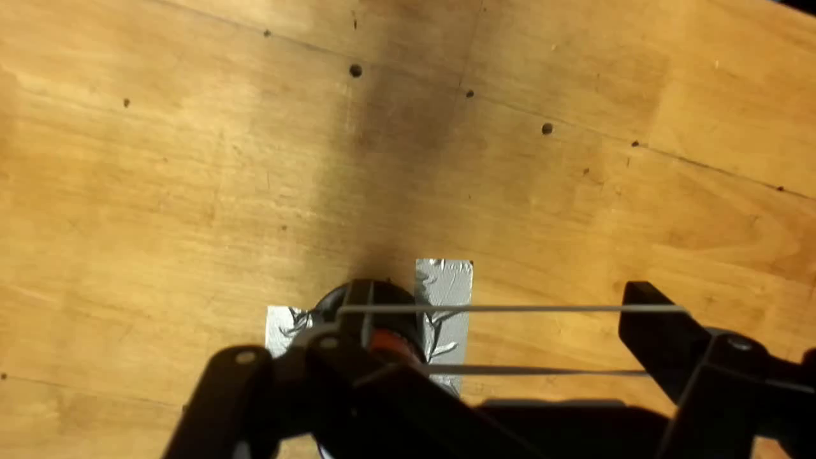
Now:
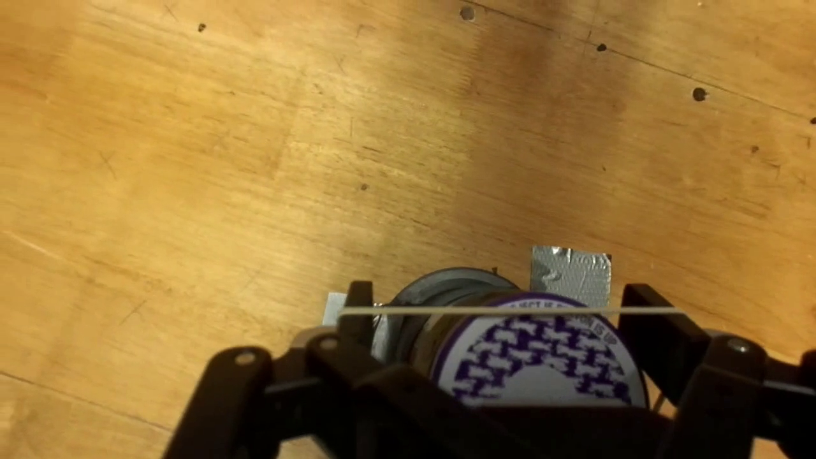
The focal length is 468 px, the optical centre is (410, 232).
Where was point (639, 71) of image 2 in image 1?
[499, 112]
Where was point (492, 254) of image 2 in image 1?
[385, 268]
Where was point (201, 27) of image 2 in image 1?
[126, 102]
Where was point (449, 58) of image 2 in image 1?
[343, 114]
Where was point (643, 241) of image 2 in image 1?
[497, 249]
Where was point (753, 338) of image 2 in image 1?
[570, 309]
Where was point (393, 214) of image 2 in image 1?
[309, 246]
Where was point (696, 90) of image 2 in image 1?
[545, 126]
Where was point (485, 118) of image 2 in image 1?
[376, 163]
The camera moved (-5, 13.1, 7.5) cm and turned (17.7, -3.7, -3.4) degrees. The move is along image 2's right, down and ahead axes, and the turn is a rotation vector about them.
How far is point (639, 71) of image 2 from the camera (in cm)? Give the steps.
Match in image 1: (499, 112)
Lens distortion: small
With the camera's turn undone = (499, 112) rotated by (-17.7, 3.7, 3.4) degrees = (531, 265)
Shift in y = 265 - 71 = 194 px
Pixels from centre = 265 - 232 = 33 px
Depth = (focal length * move down - pixels from centre * move ahead) / shift = (468 * 13.1 - 33 * 7.5) / 194 = (6130.8 - 247.5) / 194 = 5883.3 / 194 = 30.3 cm
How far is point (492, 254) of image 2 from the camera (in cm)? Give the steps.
Match in image 1: (385, 268)
Lens distortion: small
With the camera's turn undone = (385, 268) rotated by (-17.7, 3.7, 3.4) degrees = (408, 421)
Shift in y = 421 - 254 = 167 px
Pixels from centre = 421 - 232 = 189 px
Depth = (focal length * move down - pixels from centre * move ahead) / shift = (468 * 13.1 - 189 * 7.5) / 167 = (6130.8 - 1417.5) / 167 = 4713.3 / 167 = 28.2 cm
